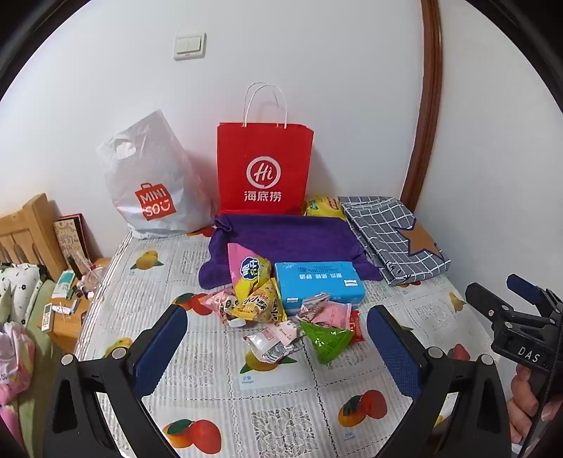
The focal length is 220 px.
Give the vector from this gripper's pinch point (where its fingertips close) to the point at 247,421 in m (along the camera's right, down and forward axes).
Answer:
(-0.039, 0.199, 0.085)

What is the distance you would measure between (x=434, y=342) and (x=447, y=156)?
606 millimetres

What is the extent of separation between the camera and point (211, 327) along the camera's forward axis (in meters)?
0.34

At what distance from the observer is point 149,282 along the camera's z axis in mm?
394

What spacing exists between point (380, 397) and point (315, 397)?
0.345 feet

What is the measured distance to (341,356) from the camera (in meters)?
0.30

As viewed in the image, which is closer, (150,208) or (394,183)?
(150,208)

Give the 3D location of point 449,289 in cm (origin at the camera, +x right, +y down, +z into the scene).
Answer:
(46.7, 12.0, 44.0)

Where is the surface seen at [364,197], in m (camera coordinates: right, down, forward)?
(0.286, -0.155, 0.664)

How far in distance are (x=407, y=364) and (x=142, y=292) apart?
448mm

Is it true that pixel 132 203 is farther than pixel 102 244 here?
No

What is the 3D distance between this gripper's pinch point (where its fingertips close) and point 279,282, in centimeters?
23.1

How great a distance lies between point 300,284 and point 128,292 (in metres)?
0.35

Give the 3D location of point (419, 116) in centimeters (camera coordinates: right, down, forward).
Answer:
(52.4, -47.3, 56.4)

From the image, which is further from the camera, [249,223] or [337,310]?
[249,223]

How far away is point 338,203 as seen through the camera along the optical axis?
0.67 metres

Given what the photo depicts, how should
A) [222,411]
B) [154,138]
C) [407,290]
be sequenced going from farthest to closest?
[407,290] > [154,138] > [222,411]

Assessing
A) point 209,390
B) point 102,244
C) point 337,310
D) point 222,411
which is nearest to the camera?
point 222,411

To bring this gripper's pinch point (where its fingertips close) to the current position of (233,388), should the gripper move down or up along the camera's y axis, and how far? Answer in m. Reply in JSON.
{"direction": "down", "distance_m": 0.167}

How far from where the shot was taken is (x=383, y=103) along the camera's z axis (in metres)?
0.54

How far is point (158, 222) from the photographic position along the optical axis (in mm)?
483

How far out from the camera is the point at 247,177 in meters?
0.52

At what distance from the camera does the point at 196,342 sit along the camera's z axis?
1.008 feet

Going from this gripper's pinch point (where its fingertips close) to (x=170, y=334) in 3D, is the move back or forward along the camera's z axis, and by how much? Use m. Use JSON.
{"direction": "back", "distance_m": 0.045}

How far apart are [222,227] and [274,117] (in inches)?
13.47

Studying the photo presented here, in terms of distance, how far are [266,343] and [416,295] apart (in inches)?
14.34

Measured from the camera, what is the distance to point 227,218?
21.64 inches
